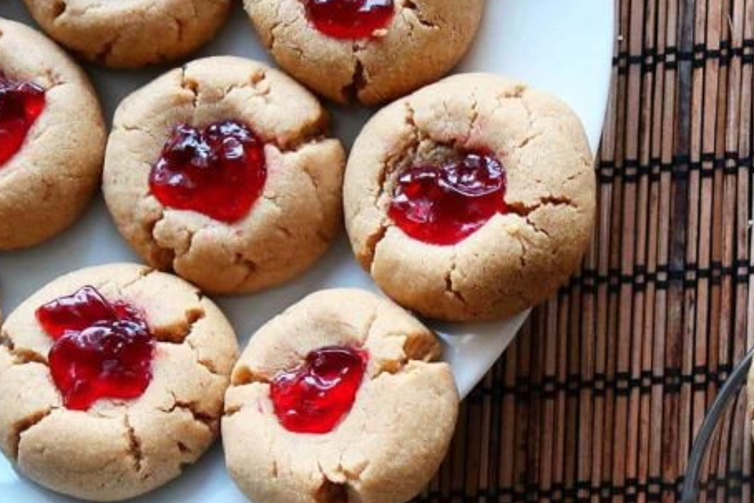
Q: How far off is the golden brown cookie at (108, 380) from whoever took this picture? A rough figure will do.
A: 43 cm.
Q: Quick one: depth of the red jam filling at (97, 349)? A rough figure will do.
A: 43 cm.
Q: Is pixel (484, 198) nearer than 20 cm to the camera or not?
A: No.
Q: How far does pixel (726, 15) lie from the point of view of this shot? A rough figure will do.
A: 46 cm.
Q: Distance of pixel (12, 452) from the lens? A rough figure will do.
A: 43 cm.
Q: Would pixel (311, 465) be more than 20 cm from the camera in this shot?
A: Yes.
